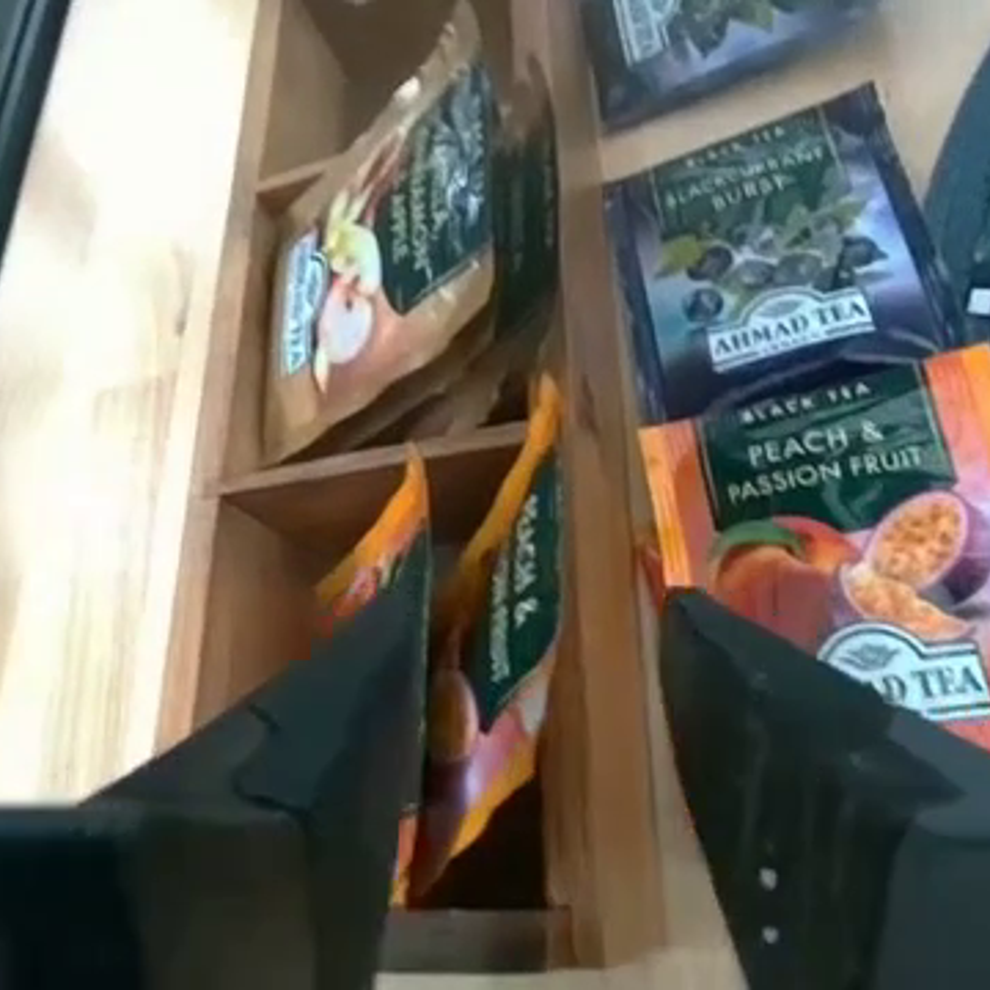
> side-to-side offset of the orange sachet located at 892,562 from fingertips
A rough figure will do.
Right: 6 centimeters
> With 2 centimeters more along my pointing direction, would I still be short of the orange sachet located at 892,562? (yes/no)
Yes
